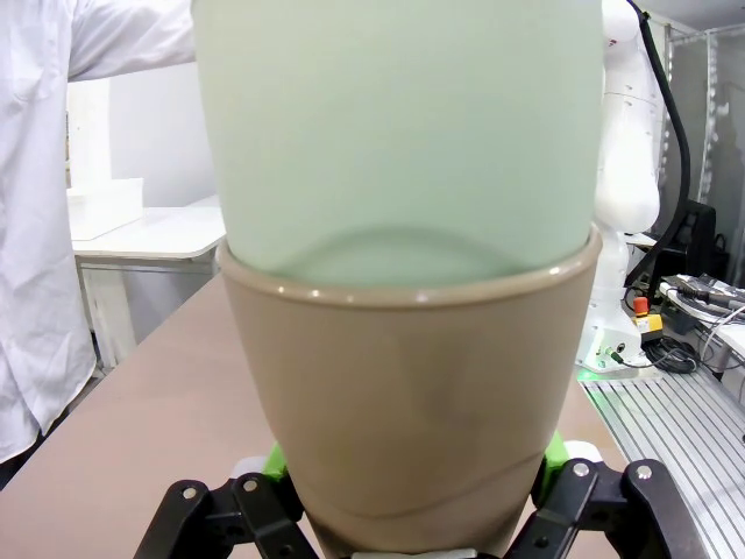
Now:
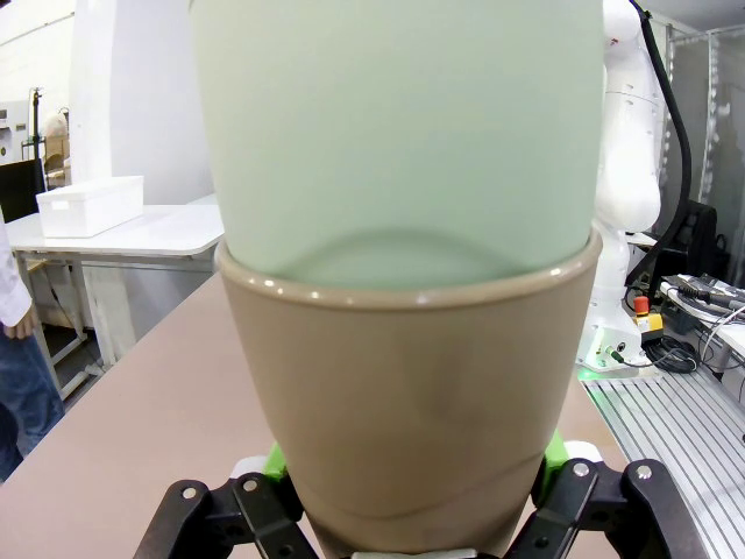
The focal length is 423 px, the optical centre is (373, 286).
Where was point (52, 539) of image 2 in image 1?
[54, 542]
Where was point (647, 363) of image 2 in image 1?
[647, 364]
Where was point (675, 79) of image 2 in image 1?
[674, 79]
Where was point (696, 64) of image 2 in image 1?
[695, 64]
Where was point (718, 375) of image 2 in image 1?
[718, 375]
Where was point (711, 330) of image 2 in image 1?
[711, 330]
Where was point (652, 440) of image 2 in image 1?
[652, 441]
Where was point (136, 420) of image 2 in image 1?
[137, 423]
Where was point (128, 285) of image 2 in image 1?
[128, 288]
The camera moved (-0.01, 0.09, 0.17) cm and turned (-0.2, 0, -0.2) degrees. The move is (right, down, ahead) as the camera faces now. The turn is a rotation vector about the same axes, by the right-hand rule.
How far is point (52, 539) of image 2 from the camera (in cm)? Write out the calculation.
In image 1: (54, 542)
Lens distortion: too large to triangulate
Depth ≈ 22.3 cm
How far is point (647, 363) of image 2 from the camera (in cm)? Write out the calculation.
In image 1: (647, 364)
Lens distortion: too large to triangulate
Depth ≈ 77.9 cm
